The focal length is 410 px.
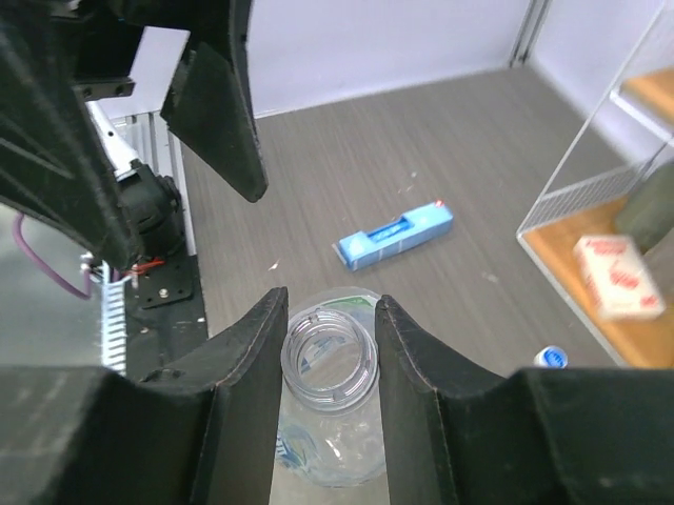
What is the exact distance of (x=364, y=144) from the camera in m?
0.700

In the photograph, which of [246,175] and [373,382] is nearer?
[373,382]

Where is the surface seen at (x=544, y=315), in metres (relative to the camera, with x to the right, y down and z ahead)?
(0.263, 0.080, 0.522)

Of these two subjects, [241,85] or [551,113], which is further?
[551,113]

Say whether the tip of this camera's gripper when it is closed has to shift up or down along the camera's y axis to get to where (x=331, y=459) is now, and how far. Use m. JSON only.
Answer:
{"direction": "down", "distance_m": 0.047}

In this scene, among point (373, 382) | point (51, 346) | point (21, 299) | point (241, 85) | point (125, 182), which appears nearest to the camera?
point (373, 382)

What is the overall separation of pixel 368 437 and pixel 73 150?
0.133m

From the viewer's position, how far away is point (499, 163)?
0.673 m

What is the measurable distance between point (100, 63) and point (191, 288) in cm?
38.1

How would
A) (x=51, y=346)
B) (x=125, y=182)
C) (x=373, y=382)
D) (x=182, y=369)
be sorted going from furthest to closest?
1. (x=51, y=346)
2. (x=125, y=182)
3. (x=373, y=382)
4. (x=182, y=369)

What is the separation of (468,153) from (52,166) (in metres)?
0.648

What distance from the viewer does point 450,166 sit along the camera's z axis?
0.670 meters

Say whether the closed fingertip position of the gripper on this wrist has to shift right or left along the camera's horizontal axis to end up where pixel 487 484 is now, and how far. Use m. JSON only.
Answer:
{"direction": "right", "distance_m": 0.020}

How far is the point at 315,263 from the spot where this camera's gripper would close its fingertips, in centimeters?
42.0

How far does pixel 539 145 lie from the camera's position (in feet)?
2.287

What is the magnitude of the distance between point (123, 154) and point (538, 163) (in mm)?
609

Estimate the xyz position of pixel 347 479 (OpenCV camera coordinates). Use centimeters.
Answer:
(0.3, 7.4, 13.4)

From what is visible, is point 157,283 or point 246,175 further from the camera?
point 157,283

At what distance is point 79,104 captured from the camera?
0.439ft

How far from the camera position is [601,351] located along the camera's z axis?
49.5 centimetres

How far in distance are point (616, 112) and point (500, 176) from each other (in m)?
0.255

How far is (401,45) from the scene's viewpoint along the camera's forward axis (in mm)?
793

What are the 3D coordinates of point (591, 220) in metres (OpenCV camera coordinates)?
(0.365, -0.046, 0.591)

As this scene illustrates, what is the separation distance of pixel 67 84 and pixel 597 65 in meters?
0.849

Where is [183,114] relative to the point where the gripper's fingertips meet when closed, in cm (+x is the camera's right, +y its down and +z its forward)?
(-8.4, -9.5, 8.0)

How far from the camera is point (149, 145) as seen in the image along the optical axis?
70.3cm

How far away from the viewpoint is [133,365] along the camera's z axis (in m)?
0.487
